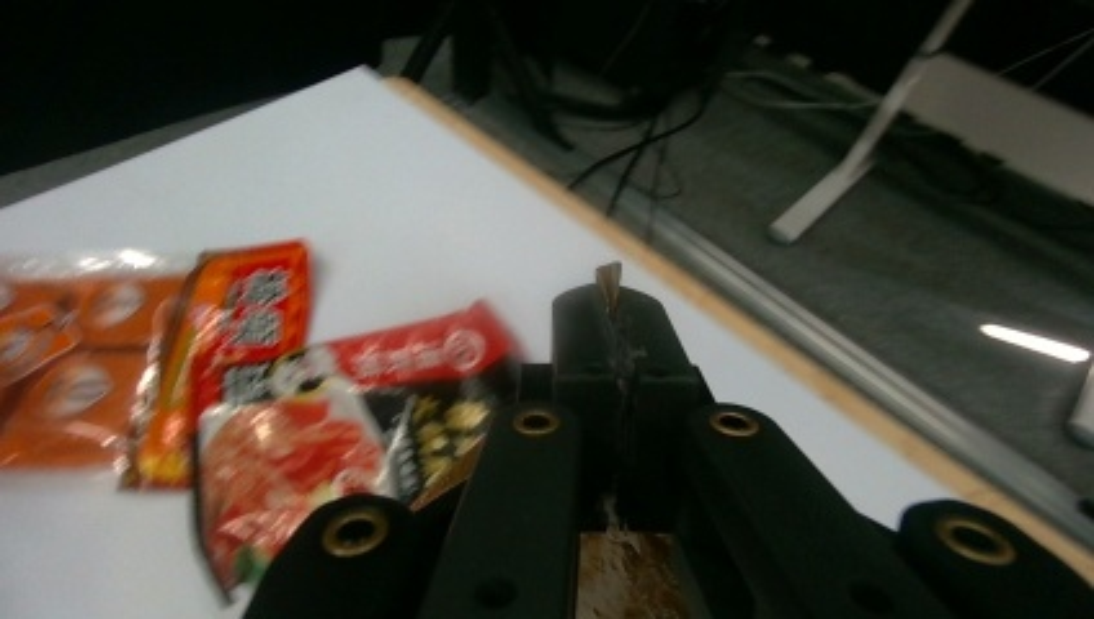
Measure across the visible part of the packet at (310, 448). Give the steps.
Physical size ~ 20.5 cm
Edge pixels: (196, 504), (516, 349)
Size in pixels = sqrt((516 - 196)**2 + (504 - 349)**2) = 356 px
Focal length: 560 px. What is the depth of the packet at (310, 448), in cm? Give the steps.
Depth = focal length * physical size / size in pixels = 560 * 20.5 / 356 = 32.2 cm
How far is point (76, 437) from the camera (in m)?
0.332
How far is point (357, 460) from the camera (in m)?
0.329
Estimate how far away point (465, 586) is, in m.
0.048
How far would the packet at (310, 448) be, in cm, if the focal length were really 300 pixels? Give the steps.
Depth = focal length * physical size / size in pixels = 300 * 20.5 / 356 = 17.3 cm
